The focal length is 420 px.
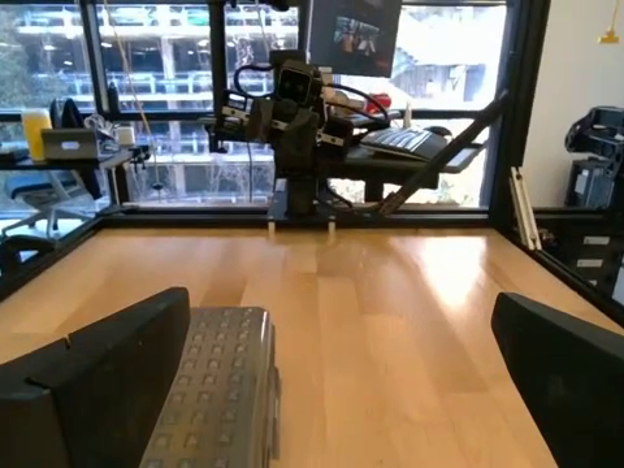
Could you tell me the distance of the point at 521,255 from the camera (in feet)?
2.173

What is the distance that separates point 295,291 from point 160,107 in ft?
10.081

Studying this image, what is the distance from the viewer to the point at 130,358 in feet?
0.253

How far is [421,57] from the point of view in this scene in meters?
3.101

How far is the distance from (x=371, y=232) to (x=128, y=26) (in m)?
3.040

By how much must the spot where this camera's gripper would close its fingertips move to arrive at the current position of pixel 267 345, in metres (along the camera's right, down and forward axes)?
(-0.043, 0.064, 0.210)

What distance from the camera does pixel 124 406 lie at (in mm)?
76

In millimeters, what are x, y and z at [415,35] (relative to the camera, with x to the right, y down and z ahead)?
(745, -1432, 3052)

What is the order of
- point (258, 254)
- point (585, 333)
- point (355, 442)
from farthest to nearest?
point (258, 254), point (355, 442), point (585, 333)

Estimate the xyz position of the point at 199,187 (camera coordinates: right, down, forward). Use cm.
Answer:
(-89.6, -36.6, 334.0)

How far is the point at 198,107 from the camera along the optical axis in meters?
3.202

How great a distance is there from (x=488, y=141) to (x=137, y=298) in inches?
25.10

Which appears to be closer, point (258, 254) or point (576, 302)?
point (576, 302)

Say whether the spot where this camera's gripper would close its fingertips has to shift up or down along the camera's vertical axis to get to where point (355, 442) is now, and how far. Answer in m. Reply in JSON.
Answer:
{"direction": "down", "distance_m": 0.136}

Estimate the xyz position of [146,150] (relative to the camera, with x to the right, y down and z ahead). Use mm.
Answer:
(-936, -472, 2358)

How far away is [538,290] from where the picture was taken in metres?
0.549

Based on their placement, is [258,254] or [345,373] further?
[258,254]

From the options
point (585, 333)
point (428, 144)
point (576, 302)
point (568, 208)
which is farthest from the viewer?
point (428, 144)

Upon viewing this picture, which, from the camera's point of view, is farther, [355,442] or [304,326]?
[304,326]

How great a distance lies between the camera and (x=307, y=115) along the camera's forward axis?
0.564 m

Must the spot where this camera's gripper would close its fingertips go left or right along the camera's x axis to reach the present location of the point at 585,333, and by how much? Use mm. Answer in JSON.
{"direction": "right", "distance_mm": 43}

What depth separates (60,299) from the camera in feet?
1.678

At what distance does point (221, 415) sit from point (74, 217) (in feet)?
11.425

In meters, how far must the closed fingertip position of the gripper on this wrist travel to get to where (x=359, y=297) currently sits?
0.427

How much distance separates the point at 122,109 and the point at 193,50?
2.340 ft

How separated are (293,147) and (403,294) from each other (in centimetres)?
24.4

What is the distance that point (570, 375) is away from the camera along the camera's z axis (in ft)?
0.263
